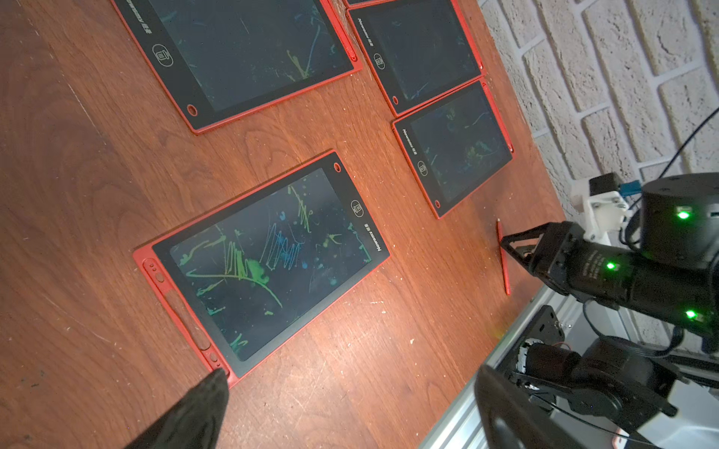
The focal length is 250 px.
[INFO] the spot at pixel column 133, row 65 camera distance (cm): 23
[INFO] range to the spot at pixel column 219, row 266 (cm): 24
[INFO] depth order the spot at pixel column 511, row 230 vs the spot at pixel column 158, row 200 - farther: spot at pixel column 511, row 230
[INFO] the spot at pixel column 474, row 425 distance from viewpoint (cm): 35
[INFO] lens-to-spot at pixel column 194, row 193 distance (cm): 24
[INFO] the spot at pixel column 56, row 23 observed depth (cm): 21
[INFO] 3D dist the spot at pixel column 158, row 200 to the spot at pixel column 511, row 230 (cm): 48
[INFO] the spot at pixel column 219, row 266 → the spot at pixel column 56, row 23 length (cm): 23
